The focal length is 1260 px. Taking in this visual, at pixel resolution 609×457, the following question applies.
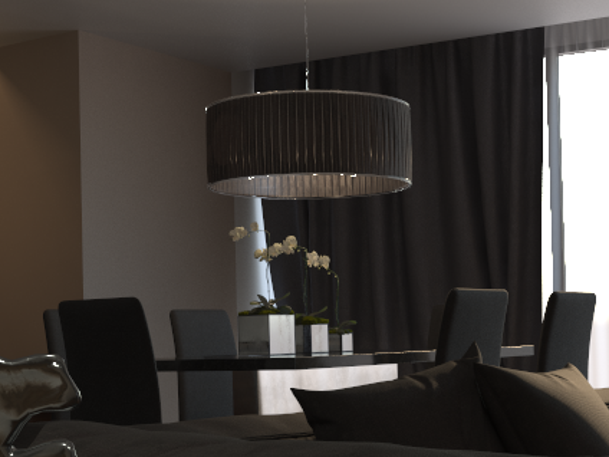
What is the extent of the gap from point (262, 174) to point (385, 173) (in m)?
0.46

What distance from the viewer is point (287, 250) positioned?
4983 mm

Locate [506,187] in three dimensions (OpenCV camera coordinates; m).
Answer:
(1.19, -0.24, 7.36)

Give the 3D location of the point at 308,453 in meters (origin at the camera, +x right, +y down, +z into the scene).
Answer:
(0.00, 0.25, 1.42)

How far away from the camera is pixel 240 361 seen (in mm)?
4152

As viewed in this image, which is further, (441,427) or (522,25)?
(522,25)

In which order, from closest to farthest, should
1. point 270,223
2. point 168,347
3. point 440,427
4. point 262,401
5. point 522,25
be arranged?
1. point 440,427
2. point 262,401
3. point 522,25
4. point 168,347
5. point 270,223

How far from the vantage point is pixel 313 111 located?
4644 mm

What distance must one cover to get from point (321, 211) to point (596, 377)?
6.67 ft

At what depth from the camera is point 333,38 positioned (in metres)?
7.18

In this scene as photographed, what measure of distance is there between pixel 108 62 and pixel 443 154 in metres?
1.98

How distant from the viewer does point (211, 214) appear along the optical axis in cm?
782

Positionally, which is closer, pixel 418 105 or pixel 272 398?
pixel 272 398

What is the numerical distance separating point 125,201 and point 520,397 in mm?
5136

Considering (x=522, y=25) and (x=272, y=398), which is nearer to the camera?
(x=272, y=398)

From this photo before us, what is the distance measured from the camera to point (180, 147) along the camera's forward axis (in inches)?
300

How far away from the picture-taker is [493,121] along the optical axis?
24.1 feet

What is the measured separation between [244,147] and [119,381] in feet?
3.49

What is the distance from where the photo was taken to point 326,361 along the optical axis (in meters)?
4.14

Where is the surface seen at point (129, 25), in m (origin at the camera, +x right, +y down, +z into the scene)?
(-0.91, -1.07, 6.88)

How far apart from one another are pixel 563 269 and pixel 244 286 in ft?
6.70

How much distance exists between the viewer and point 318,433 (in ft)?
6.95

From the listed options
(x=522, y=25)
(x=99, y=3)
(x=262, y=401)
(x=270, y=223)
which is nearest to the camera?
(x=262, y=401)
